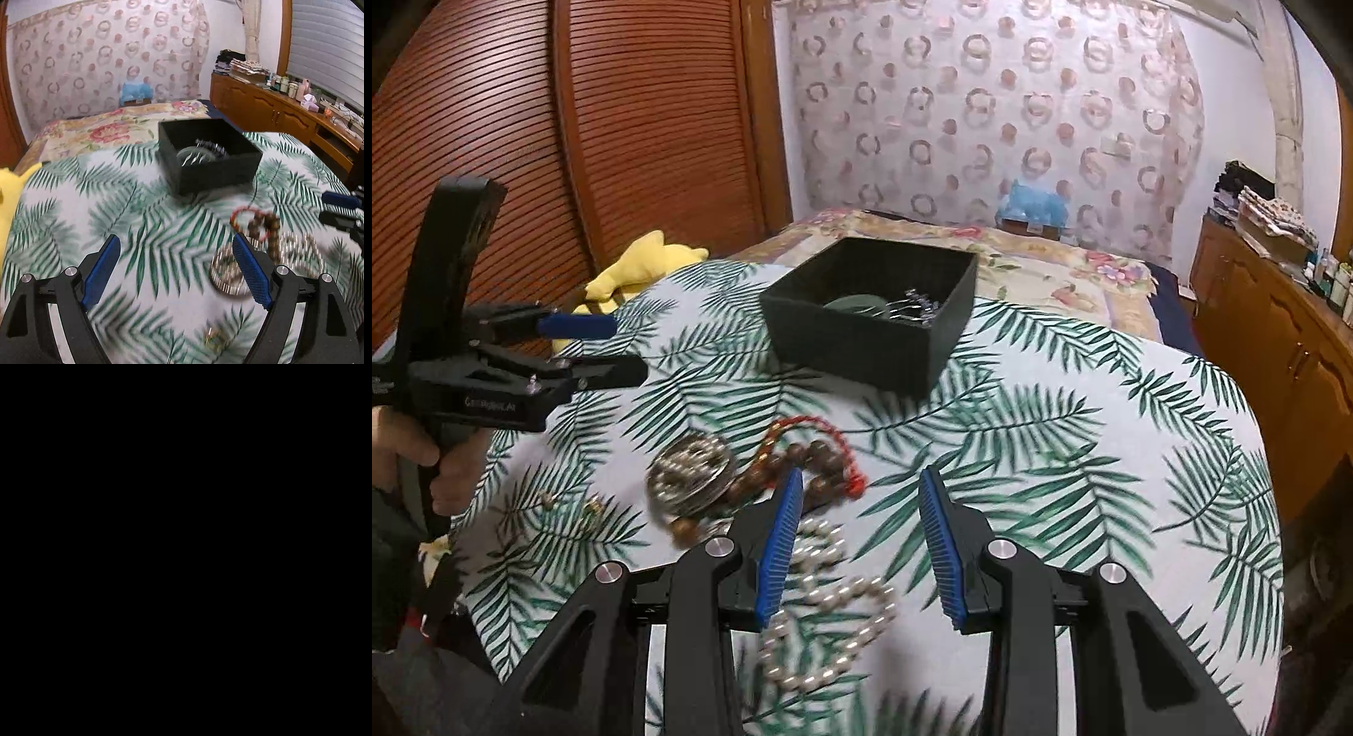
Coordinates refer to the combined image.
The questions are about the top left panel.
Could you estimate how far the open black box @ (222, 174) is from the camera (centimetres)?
Roughly 22.7 cm.

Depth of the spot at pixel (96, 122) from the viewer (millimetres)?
Somewhere near 1101 mm.

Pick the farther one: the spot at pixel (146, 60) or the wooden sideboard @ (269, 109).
The spot at pixel (146, 60) is farther.

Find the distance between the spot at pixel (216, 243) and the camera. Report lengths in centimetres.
I'd say 18.7 cm.

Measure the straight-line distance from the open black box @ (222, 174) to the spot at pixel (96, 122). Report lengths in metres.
The distance is about 1.189 m.

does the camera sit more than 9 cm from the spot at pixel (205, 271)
yes

